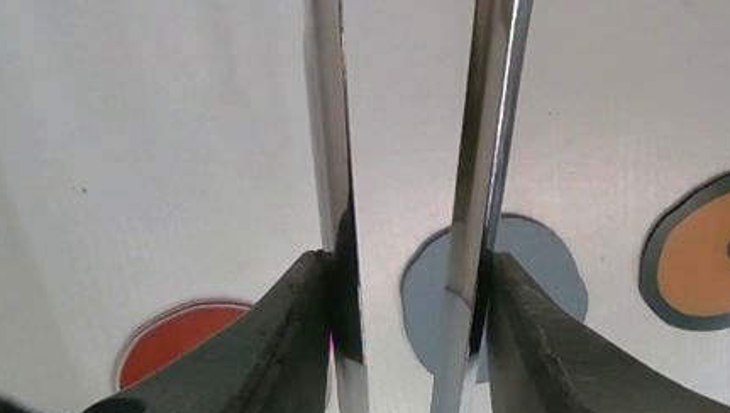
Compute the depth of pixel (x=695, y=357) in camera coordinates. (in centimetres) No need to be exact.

In camera coordinates, pixel (x=695, y=357) has a depth of 36 centimetres.

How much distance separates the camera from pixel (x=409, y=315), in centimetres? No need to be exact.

In this image, the depth of pixel (x=409, y=315) is roughly 32 centimetres.

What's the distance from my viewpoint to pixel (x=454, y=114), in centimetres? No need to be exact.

The camera sees pixel (x=454, y=114) at a depth of 29 centimetres.

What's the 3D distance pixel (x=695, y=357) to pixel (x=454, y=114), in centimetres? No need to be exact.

The vector from pixel (x=695, y=357) to pixel (x=454, y=114) has a length of 19 centimetres.

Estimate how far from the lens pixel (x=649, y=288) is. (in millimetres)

The distance from the camera to pixel (x=649, y=288) is 337 millimetres.

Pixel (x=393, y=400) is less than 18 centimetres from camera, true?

Nope

